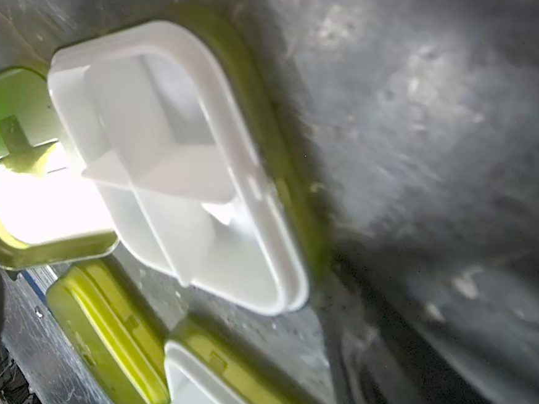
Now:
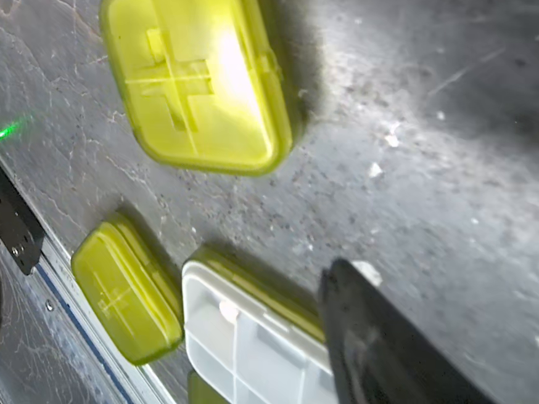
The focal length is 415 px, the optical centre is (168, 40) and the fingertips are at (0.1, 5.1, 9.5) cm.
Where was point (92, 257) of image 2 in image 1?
[61, 304]
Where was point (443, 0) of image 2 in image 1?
out of view
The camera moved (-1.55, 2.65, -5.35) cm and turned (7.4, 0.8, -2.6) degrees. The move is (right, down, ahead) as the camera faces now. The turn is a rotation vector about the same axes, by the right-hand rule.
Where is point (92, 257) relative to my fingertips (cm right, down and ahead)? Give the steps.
In image 1: (61, 304)
Lens distortion: small
Corrected for the turn = (61, 304) rotated by (-7.4, -0.8, 2.6) degrees = (29, 382)
Shift in y = 382 - 257 = 125 px
Pixels from centre = 382 - 40 = 342 px
Depth = (focal length × move down - pixels from centre × move ahead) / shift = (415 × 2.65 - 342 × (-5.35)) / 125 = (1099.75 - (-1829.7)) / 125 = 2929.45 / 125 = 23.4 cm
Right of the camera ≈ -4.3 cm
Down from the camera ≈ 11.4 cm
From the fingertips = (right, down, depth) - fingertips = (-4.3, 11.4, 23.4) - (0.1, 5.1, 9.5) = (-4.4, 6.3, 13.9) cm
Between the fingers? no
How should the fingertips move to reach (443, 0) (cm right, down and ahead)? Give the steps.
In image 1: out of view, so can't triangulate
Depth ≈ 10.5 cm
Right of the camera = (x - centre x) × depth / focal length = (443 - 168) × 10.5 / 415 = 7.0 cm
Down from the camera = (y - centre y) × depth / focal length = (0 - 40) × 10.5 / 415 = -1.0 cm
From the fingertips = (right, down, depth) - fingertips = (7.0, -1.0, 10.5) - (0.1, 5.1, 9.5) = (6.9, -6.1, 1.0) cm
Between the fingers? no
